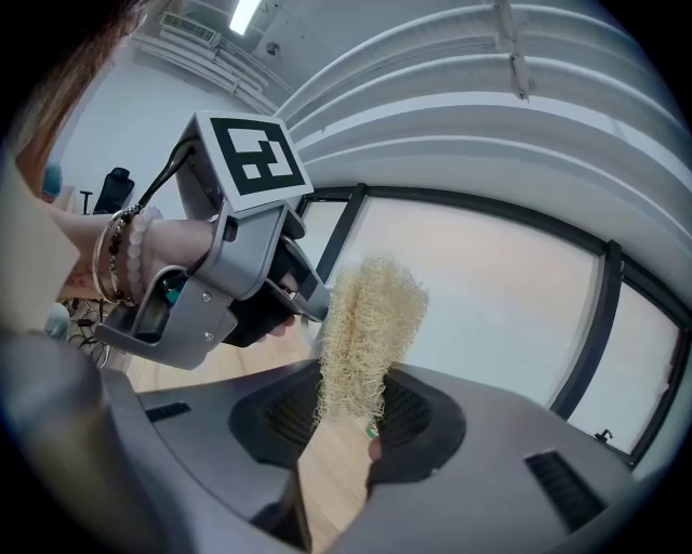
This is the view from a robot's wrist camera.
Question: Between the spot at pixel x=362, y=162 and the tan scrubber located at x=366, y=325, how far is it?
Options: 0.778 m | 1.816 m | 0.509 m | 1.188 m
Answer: 1.188 m

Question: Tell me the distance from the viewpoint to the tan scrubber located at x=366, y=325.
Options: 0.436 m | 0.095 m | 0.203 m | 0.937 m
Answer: 0.095 m

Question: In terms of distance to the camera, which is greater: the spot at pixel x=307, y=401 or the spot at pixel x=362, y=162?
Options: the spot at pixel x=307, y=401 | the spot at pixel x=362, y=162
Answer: the spot at pixel x=362, y=162

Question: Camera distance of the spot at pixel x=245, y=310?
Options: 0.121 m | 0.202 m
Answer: 0.121 m

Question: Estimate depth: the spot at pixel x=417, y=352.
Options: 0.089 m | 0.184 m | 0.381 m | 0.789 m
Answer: 0.789 m

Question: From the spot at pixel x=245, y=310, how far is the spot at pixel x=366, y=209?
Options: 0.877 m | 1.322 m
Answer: 1.322 m

